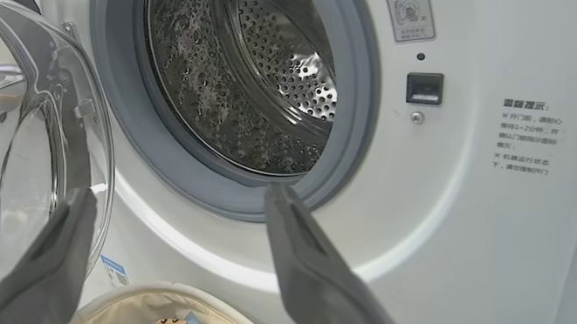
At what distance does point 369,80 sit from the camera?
33.5 cm

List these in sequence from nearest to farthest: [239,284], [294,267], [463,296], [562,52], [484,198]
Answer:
[294,267] < [562,52] < [484,198] < [463,296] < [239,284]

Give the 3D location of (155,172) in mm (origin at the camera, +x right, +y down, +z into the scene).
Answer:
(-167, 15, 531)

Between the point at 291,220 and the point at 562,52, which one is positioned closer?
the point at 291,220

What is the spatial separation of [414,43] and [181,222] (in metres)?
0.365

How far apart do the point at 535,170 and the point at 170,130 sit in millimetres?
386

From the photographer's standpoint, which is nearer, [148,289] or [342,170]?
[342,170]

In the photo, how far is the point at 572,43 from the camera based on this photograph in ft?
0.849

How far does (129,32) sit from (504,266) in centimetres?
42.1

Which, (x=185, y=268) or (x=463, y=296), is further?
(x=185, y=268)

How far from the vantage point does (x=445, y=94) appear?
0.319 meters

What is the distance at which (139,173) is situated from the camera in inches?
21.88

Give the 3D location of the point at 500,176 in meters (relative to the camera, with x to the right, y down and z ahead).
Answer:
(0.130, 0.008, 0.311)

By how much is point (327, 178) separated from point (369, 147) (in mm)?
50

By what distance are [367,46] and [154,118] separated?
0.301 meters

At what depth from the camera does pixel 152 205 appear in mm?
569

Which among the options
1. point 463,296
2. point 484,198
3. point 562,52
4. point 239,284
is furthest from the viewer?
point 239,284

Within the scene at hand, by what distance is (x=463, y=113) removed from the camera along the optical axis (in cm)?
31.3

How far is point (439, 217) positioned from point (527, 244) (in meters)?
0.054

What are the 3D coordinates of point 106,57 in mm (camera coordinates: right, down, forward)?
(-210, -123, 469)

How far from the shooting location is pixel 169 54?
21.91 inches

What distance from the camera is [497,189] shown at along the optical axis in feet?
1.039

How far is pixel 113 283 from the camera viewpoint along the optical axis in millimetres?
706
